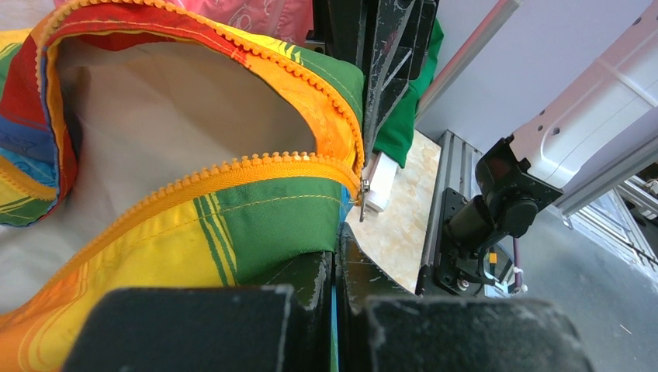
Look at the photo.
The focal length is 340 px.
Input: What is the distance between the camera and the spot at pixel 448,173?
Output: 586 mm
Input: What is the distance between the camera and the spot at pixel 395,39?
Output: 158 mm
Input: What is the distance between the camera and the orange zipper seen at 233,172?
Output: 103 mm
